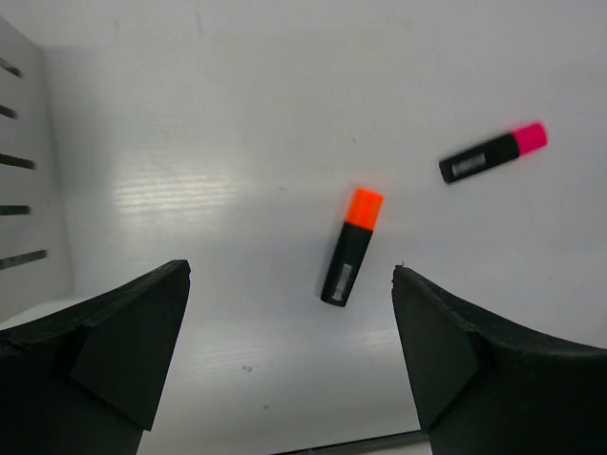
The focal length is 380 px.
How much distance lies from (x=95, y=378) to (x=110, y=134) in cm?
26.4

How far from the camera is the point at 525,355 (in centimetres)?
6.0

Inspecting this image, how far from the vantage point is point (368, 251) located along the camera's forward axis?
1.121 feet

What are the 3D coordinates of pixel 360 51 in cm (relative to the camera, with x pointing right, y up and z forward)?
(5.0, 15.5, 33.1)

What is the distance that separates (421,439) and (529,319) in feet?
0.528

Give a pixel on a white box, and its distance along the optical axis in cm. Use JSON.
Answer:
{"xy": [27, 189], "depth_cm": 24.7}

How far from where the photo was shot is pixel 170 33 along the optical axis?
0.303 meters

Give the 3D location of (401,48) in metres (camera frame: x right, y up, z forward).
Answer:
(0.088, 0.162, 0.337)

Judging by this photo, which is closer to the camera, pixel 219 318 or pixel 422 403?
pixel 422 403

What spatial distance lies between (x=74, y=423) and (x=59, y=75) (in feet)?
0.992

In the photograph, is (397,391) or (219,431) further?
(397,391)

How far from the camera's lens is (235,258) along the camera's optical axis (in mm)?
322

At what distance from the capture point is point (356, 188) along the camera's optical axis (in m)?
0.336

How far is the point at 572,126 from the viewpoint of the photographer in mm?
371

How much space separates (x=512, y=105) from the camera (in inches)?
14.12

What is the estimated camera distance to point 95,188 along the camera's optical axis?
0.300 metres

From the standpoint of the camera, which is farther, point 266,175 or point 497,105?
point 497,105

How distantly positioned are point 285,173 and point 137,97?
13.4 cm
